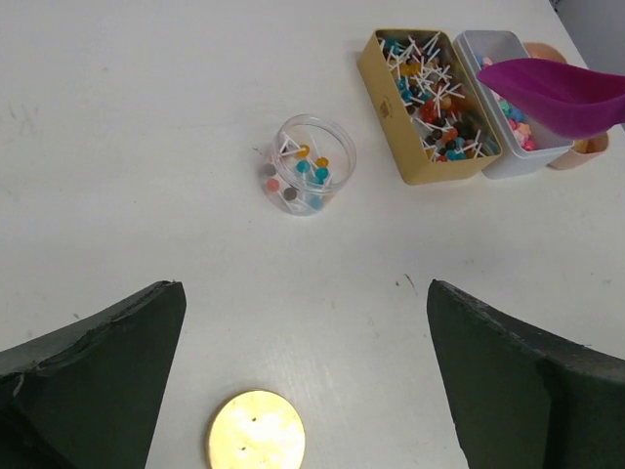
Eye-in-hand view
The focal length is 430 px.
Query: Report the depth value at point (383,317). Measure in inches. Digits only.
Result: 17.0
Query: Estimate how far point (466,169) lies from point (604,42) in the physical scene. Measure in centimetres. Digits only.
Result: 49.5
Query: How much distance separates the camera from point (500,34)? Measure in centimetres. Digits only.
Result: 58.3
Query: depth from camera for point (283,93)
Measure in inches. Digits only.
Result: 19.7
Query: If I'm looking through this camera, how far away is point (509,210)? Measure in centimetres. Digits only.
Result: 54.1
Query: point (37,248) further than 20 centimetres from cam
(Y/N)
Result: Y
